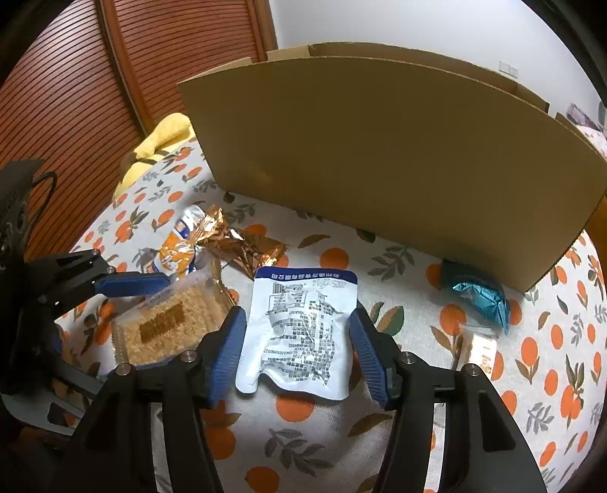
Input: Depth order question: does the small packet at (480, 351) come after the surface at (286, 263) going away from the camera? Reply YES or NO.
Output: NO
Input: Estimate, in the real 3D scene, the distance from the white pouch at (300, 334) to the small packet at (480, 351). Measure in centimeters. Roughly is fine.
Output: Around 10 cm
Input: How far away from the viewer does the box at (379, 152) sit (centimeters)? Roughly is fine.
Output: Around 11 cm
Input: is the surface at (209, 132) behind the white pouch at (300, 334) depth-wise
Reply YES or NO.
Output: YES
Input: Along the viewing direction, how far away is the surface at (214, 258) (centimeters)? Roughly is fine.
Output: Around 16 cm
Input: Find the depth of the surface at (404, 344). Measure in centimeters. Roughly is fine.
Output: Around 12 cm
